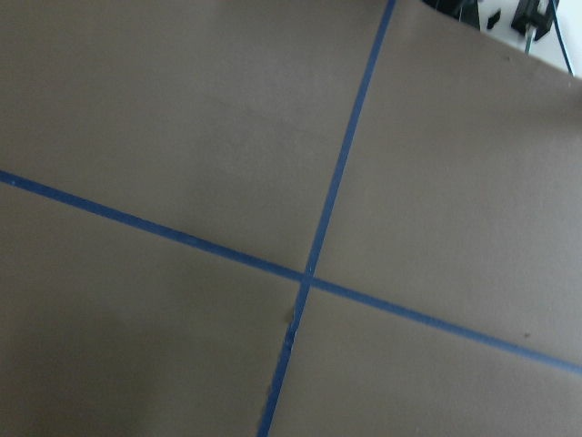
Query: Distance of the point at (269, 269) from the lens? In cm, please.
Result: Roughly 41.9 cm.
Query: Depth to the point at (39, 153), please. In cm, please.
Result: About 39.3 cm.
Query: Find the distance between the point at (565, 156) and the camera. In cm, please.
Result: Looks like 54.8 cm.
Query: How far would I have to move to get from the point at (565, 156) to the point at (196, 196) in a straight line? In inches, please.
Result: approx 18.6 in
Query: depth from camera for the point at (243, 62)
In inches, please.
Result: The depth is 18.4 in.
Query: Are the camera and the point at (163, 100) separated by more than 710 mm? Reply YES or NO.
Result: NO.
